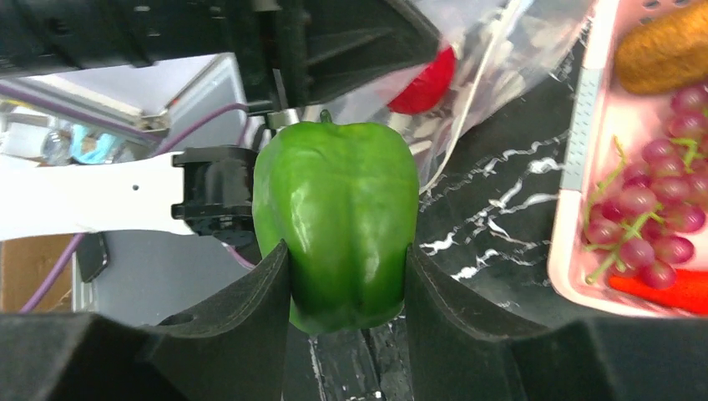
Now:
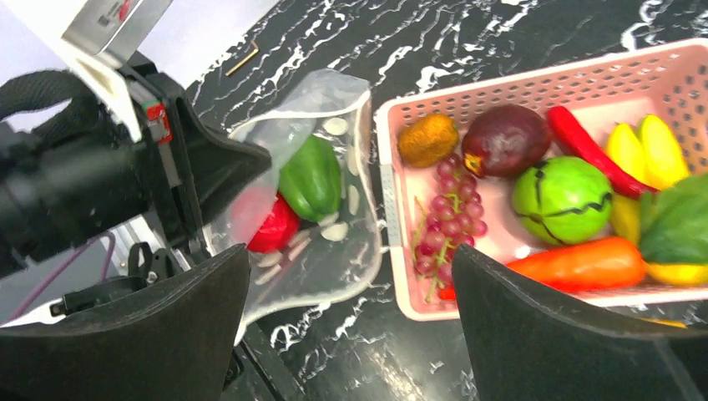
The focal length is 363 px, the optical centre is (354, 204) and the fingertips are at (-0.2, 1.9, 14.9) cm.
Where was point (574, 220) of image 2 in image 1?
out of view
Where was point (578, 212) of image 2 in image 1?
out of view
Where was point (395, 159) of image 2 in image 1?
[606, 69]
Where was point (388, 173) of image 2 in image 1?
[593, 83]
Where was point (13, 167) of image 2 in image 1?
out of view
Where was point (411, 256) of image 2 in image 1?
[584, 213]
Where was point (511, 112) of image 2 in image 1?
out of view
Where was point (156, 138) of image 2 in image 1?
out of view
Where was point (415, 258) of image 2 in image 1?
[588, 219]
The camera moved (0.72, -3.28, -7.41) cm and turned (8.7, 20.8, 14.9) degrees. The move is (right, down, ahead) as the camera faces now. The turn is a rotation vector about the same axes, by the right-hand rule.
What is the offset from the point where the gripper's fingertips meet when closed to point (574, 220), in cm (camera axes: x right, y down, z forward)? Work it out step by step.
In image 1: out of view, so can't triangulate
Depth: about 30.0 cm
Right of the camera: about 18.4 cm
Down from the camera: about 1.3 cm
Offset = (right, down, depth) - fingertips = (18.4, 1.3, 30.0) - (-0.2, 1.9, 14.9) = (18.6, -0.6, 15.1) cm
Would the fingertips close on that exact spot? no
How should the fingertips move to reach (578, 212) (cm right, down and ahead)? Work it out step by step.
In image 1: out of view, so can't triangulate
Depth: about 29.8 cm
Right of the camera: about 18.6 cm
Down from the camera: about 0.7 cm
Offset = (right, down, depth) - fingertips = (18.6, 0.7, 29.8) - (-0.2, 1.9, 14.9) = (18.8, -1.2, 14.9) cm
Would the fingertips close on that exact spot? no
